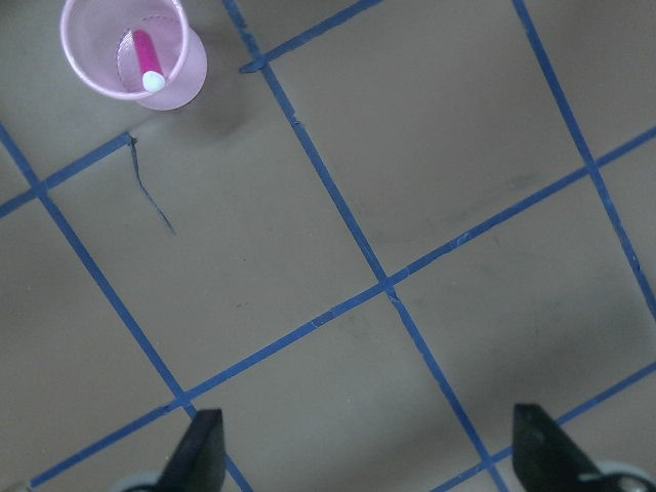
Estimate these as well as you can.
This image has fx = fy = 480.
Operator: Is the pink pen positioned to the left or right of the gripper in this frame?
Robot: left
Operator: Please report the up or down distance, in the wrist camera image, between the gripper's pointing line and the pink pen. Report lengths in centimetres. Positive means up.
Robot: 15.1
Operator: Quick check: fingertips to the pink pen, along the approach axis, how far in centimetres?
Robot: 18.5
